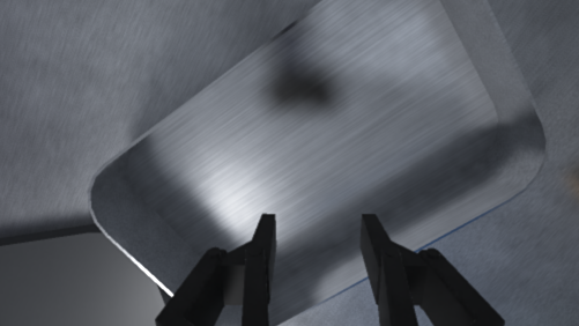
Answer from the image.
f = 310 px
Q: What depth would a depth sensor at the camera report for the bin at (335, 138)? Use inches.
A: I'd estimate 9.7 inches.
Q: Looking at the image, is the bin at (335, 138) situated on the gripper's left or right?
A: For the bin at (335, 138), it's right.
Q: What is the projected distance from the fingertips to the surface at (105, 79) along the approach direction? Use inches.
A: Still 4.3 inches.
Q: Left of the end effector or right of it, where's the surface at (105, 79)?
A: That's left.
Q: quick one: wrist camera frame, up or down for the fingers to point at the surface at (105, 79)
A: Up, toward the surface at (105, 79).
